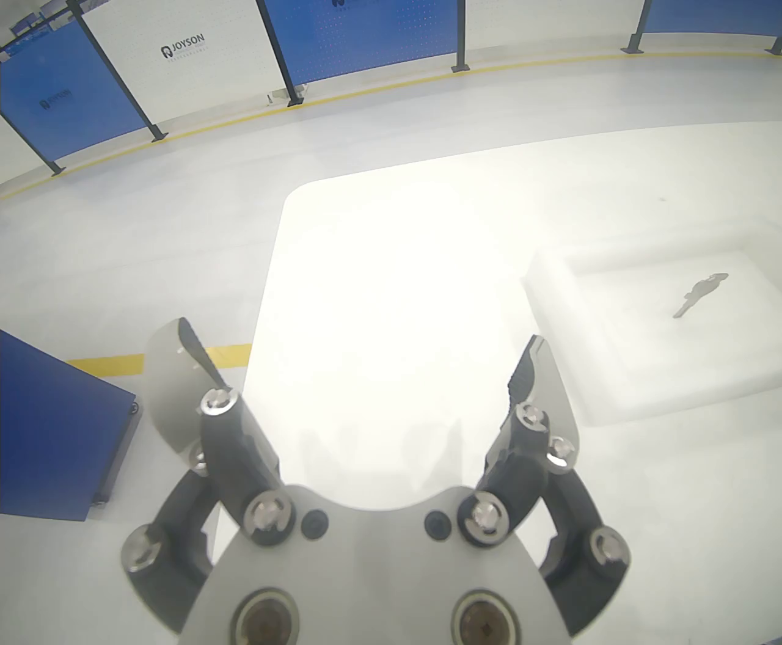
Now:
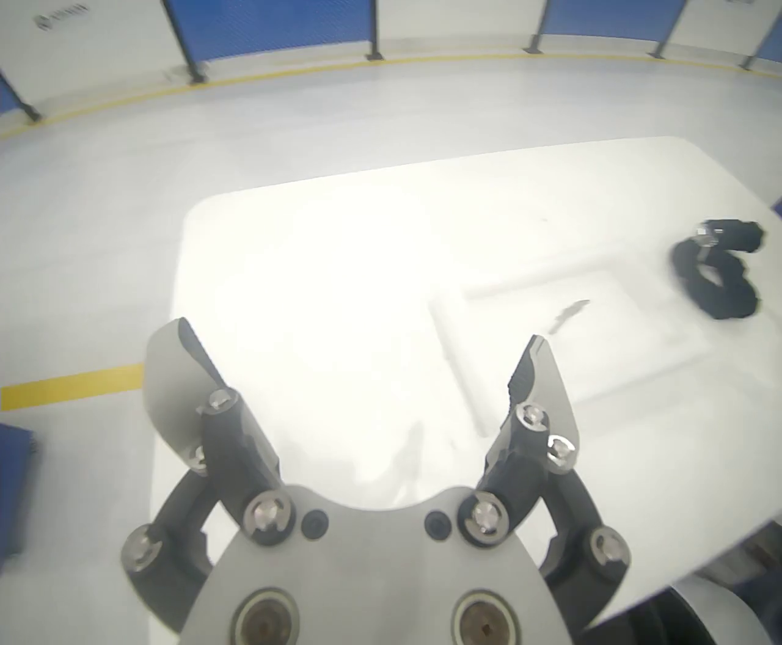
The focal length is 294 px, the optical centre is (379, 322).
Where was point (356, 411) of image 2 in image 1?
[440, 377]
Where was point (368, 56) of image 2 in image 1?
[454, 68]
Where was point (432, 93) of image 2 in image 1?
[520, 97]
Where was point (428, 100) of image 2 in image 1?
[516, 105]
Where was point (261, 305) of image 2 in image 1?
[349, 272]
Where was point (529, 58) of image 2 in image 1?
[628, 59]
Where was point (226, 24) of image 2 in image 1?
[322, 48]
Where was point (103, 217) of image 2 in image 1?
[212, 220]
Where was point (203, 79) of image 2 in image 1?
[300, 101]
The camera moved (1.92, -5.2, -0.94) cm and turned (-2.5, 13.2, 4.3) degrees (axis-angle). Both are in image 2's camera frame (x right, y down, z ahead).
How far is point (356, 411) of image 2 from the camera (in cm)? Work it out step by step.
Same point in image 1: (440, 377)
Lens distortion: small
Corrected for the turn = (440, 377) rotated by (2.5, -13.2, -4.3) degrees = (375, 361)
Shift in y = 361 − 411 = -50 px
Pixels from centre = 361 − 322 = 39 px
Depth = (focal length × move down − pixels from centre × move ahead) / shift = (294 × (-5.2) − 39 × (-0.94)) / (-50) = (-1528.8 − (-36.66)) / (-50) = -1492.14 / (-50) = 29.8 cm
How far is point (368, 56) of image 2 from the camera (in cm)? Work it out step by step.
Same point in image 1: (454, 68)
Lens distortion: too large to triangulate
Estimated depth ≈ 253.1 cm
